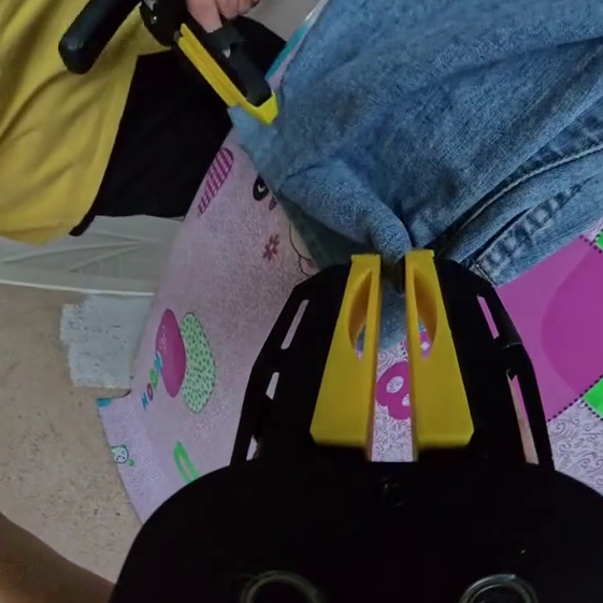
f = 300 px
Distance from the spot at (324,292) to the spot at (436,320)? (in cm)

About 4 cm, straight-line.

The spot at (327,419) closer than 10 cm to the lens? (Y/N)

Y.

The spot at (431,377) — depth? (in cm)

That's 7 cm.

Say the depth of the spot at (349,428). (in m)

Looks like 0.07 m.

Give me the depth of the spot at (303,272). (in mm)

The camera is 252 mm from the spot at (303,272).

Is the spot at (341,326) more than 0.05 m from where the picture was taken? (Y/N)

Y.

